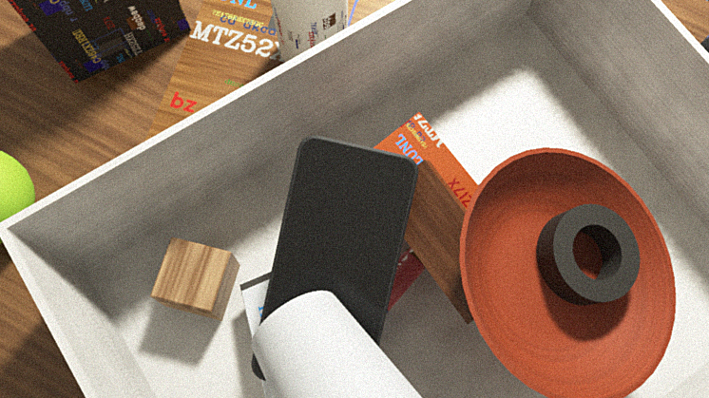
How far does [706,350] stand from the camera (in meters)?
0.463

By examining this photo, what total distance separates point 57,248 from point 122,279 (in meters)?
0.065

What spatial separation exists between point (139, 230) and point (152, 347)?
80 mm

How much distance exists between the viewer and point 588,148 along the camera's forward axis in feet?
1.674

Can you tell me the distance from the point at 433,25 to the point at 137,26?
0.716 ft

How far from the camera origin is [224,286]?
44.9 centimetres

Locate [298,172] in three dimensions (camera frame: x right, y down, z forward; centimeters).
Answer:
(-3.1, -1.5, 38.5)

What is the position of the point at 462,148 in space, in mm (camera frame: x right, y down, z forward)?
(82, -38, 510)

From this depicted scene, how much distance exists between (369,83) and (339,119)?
4.0 centimetres

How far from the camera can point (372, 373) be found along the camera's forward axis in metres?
0.322

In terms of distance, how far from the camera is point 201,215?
1.615 ft

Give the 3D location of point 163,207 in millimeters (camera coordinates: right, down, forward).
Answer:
(-128, 6, 460)

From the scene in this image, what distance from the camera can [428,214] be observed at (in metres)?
0.396

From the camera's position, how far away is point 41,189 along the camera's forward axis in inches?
19.72

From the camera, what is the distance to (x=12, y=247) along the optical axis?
1.195ft

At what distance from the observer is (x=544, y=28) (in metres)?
0.536
